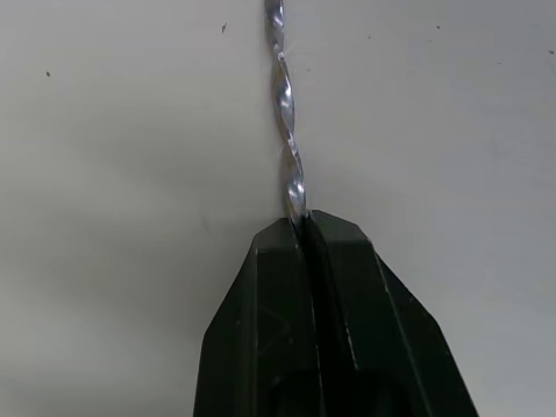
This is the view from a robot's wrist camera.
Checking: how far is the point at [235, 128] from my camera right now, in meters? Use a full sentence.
The range from the camera to the point at [235, 128] is 0.097 meters.
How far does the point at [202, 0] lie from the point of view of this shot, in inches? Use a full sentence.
The point at [202, 0] appears at a camera distance of 3.9 inches.
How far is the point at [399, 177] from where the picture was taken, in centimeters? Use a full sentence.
Seen from the camera, the point at [399, 177] lies at a depth of 9.5 centimeters.
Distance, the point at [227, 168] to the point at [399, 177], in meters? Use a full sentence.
As the crow flies, the point at [227, 168] to the point at [399, 177] is 0.036 meters.
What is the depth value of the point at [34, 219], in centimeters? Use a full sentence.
From the lens, the point at [34, 219] is about 9.9 centimeters away.
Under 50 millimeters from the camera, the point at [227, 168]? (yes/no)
No.
